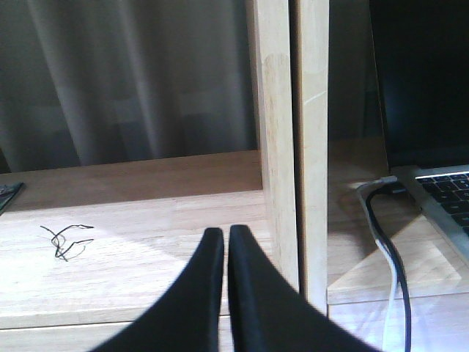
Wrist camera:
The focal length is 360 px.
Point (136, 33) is 184 mm above the shelf.
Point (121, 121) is 42 mm above the shelf.
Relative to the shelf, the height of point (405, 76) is 116 mm.
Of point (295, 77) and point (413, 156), point (295, 77) is higher.
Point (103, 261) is 0 mm above the shelf.
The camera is 242 mm above the shelf.
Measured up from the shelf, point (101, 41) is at 179 mm.
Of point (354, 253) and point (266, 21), point (266, 21) is higher.
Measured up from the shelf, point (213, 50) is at 145 mm.
